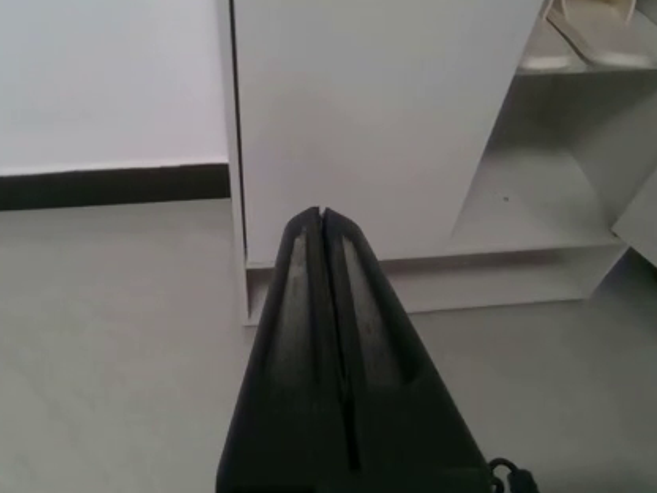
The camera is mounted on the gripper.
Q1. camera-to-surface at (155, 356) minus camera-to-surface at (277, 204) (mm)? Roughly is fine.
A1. 120

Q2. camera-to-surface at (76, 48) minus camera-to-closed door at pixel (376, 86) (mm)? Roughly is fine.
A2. 150

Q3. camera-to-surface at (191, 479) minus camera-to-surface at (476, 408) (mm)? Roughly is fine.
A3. -85

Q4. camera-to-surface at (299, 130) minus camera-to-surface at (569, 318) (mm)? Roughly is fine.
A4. -276

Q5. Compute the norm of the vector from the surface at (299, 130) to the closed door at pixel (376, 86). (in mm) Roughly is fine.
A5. 67

